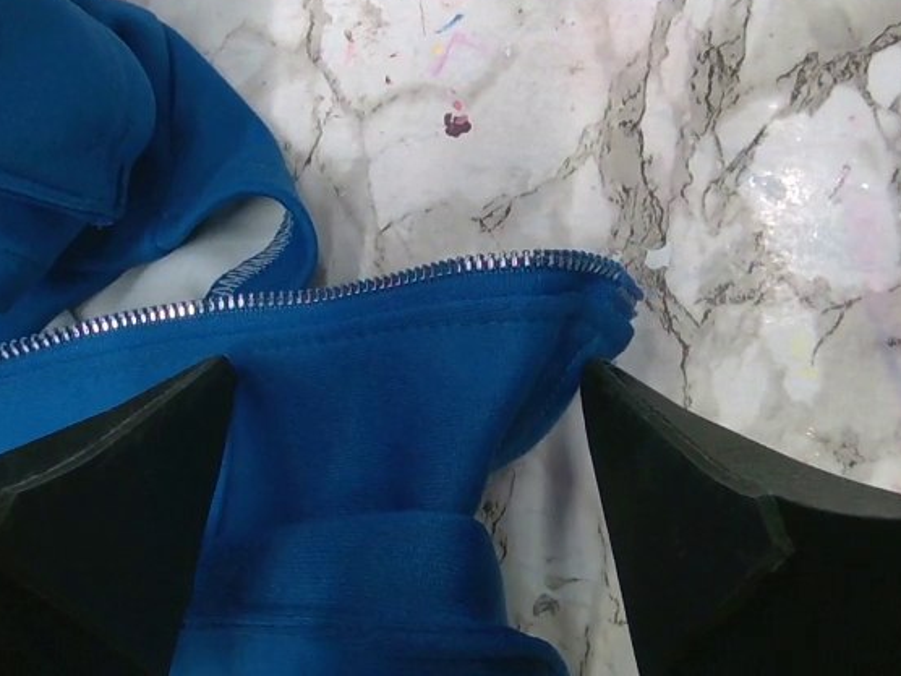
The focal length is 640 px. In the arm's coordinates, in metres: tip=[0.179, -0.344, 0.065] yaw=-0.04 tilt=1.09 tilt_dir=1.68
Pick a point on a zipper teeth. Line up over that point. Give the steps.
Zipper teeth: pixel (576, 261)
Going straight down, the gripper lands at: (406, 375)
Error right in the picture ≈ 0.040 m
Error up in the picture ≈ 0.024 m
Picture right, in the arm's axes = (cos(yaw), sin(yaw)) = (cos(-0.04), sin(-0.04)) = (0.999, -0.040)
Picture up, in the arm's axes = (-sin(yaw), cos(yaw)) = (0.040, 0.999)
Move = error right · picture right + error up · picture up = 0.040 · (0.999, -0.040) + 0.024 · (0.040, 0.999) = (0.041, 0.022) m
Target = tip + move = (0.179, -0.344) + (0.041, 0.022) = (0.220, -0.322) m
Distance to move = √(0.041² + 0.022²) = 0.047 m
Lined up before the move (within 0.02 m)? 0.047 ≥ 0.02, so no
